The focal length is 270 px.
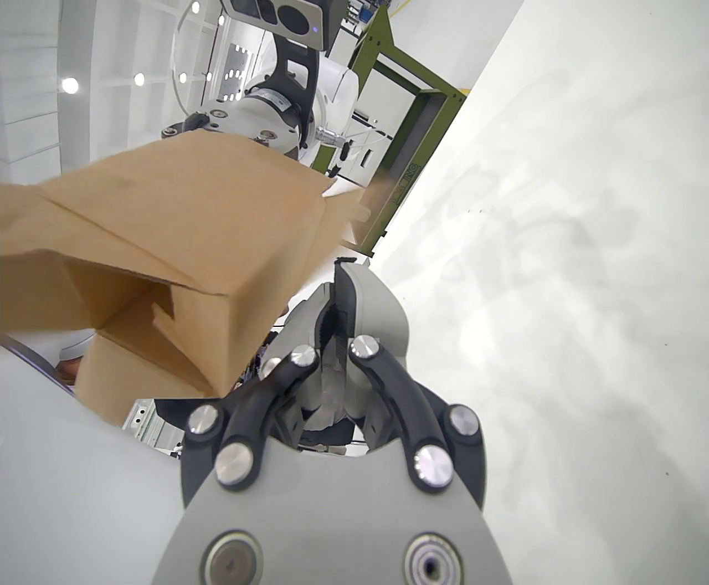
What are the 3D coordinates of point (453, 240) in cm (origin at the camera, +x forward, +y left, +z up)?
(38.7, -16.6, 6.6)

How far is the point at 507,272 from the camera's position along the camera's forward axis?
0.936 ft

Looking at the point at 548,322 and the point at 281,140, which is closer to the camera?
the point at 281,140

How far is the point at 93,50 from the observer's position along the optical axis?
10.178 feet

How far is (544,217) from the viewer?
25.8 cm

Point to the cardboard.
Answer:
(183, 210)

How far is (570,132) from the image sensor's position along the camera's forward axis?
0.25m

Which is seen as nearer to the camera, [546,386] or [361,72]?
[546,386]

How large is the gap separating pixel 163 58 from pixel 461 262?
6229 mm

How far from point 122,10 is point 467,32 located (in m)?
4.54

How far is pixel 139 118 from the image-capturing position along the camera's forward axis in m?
4.29

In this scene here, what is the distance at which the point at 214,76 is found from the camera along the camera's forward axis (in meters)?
4.93

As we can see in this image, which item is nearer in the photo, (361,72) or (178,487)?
(178,487)

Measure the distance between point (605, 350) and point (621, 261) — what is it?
0.07 meters

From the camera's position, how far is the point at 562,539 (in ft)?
0.55

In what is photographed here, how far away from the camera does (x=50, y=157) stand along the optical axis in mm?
3111

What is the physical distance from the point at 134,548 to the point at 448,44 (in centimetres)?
323.2

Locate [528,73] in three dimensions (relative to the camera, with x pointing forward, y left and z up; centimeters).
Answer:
(32.3, -25.2, 28.2)
